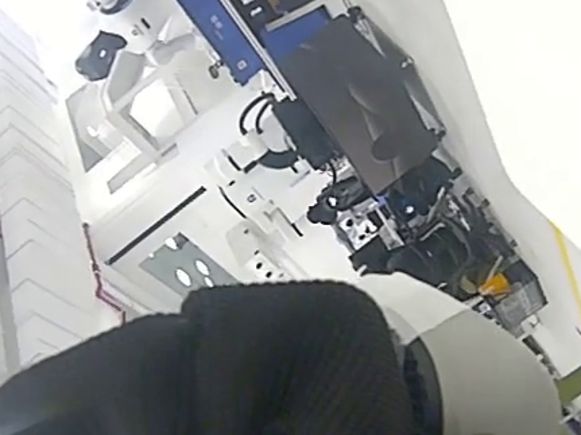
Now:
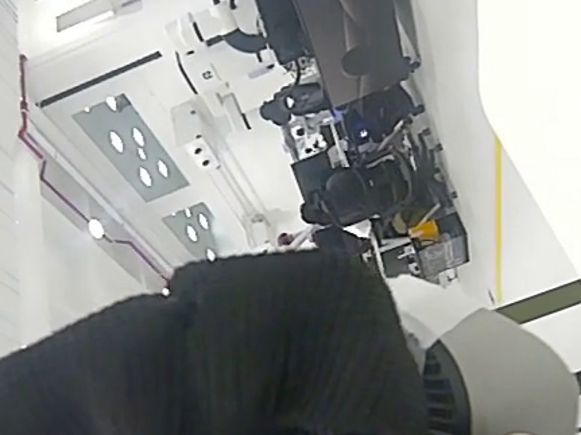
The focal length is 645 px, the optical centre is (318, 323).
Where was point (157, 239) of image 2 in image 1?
hidden
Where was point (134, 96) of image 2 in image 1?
[190, 232]
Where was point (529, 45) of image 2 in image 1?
[536, 126]
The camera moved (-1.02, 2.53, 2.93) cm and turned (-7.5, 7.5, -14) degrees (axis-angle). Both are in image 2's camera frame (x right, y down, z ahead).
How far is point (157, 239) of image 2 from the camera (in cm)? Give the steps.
In image 1: hidden, so can't triangulate
Depth ≈ 591.9 cm
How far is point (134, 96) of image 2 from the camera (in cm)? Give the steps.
In image 1: (190, 232)
Lens distortion: small
With the camera's turn undone = (190, 232) rotated by (7.5, -7.5, 14) degrees = (133, 99)
Disparity in y = 99 - 96 = 3 px, too small to triangulate
Depth ≈ 508.4 cm
